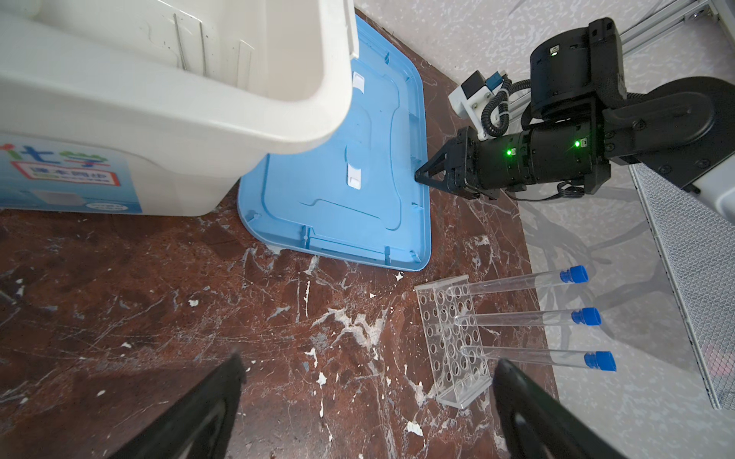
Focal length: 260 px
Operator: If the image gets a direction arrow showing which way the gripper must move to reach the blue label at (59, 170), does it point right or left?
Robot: Left
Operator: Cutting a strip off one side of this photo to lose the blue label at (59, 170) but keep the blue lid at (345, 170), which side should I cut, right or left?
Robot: Left
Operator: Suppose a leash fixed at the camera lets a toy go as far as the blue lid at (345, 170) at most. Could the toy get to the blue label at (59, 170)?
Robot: Yes
